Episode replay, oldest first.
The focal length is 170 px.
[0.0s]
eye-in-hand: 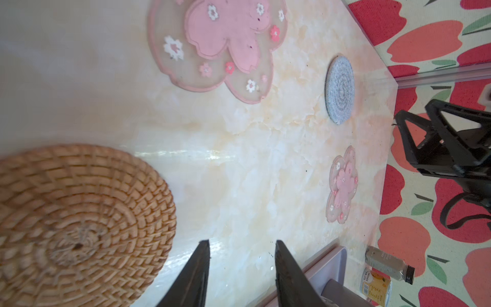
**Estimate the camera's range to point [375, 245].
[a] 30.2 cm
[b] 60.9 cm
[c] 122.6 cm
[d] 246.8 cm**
b

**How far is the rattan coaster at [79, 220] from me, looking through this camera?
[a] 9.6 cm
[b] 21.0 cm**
a

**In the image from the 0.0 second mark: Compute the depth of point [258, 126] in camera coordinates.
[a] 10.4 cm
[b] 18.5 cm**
b

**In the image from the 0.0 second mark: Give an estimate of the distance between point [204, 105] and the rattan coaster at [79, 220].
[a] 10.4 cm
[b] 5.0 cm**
a

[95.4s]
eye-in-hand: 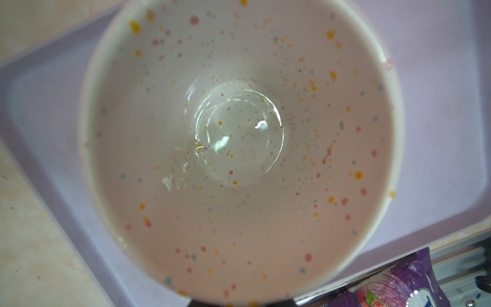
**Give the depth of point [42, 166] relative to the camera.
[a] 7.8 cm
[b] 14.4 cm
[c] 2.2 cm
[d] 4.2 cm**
b

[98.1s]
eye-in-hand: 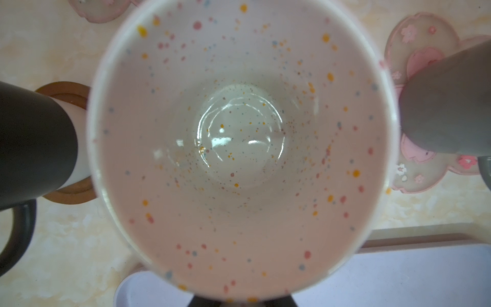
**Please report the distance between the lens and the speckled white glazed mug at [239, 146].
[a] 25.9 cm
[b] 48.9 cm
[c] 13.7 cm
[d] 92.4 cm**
c

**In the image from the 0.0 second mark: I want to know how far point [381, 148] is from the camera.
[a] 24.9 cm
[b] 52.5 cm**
b

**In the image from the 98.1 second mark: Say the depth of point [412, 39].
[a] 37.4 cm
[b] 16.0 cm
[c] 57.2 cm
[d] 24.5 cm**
b

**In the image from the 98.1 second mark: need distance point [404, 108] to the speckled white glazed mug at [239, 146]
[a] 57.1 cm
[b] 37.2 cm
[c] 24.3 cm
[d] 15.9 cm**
d

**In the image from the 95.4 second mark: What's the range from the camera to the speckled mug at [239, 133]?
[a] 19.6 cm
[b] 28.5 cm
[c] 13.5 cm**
c

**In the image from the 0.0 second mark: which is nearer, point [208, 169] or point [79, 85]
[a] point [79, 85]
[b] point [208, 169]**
a

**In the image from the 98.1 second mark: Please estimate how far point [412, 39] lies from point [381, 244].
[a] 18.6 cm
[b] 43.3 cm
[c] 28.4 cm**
a

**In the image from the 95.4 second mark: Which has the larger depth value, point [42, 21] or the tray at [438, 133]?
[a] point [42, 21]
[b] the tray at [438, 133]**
b

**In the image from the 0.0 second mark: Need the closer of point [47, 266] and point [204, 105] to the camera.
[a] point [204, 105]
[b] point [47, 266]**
b

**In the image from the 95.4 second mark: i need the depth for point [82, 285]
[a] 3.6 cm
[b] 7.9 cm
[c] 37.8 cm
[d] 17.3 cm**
d

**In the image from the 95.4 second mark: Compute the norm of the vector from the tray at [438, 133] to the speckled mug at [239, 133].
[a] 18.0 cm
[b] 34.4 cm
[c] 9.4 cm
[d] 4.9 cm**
a

